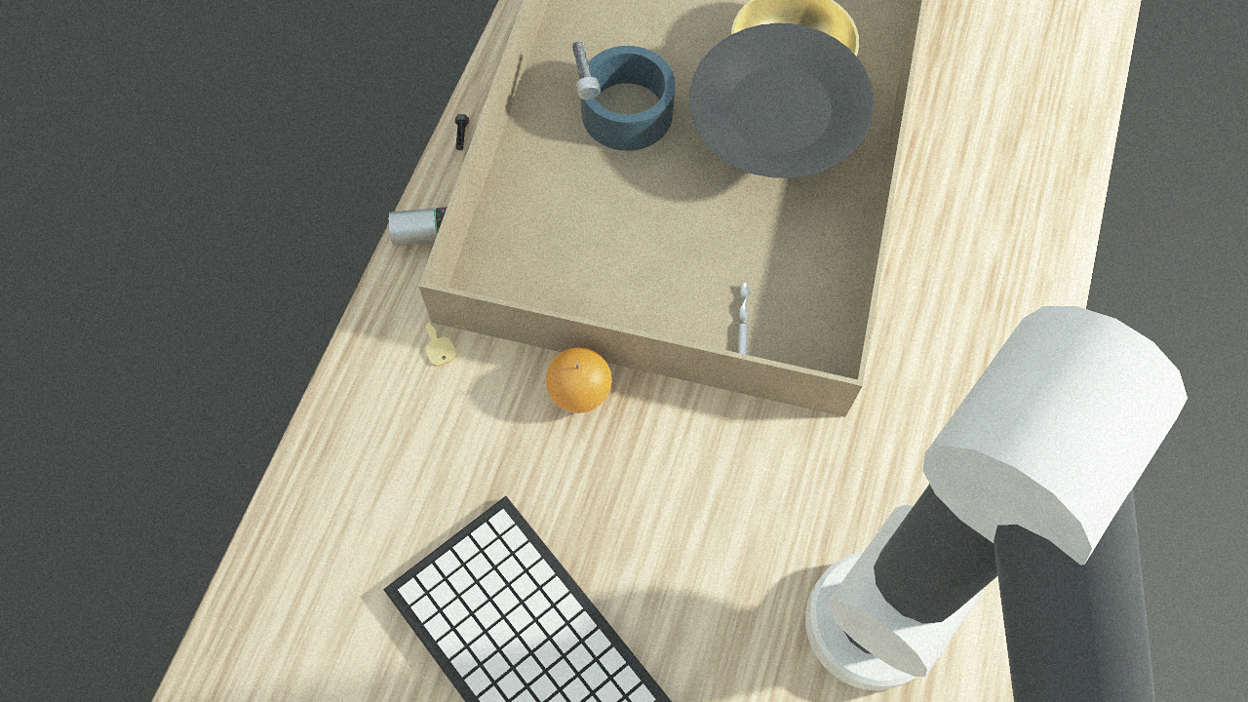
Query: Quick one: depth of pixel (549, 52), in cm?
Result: around 116.4cm
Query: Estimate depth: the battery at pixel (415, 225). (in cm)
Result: around 104.1cm
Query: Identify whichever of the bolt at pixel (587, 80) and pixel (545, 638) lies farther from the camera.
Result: the bolt at pixel (587, 80)
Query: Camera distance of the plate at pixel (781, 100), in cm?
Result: around 107.8cm
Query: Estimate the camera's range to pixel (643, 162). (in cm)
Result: around 110.7cm
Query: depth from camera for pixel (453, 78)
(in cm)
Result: around 198.6cm
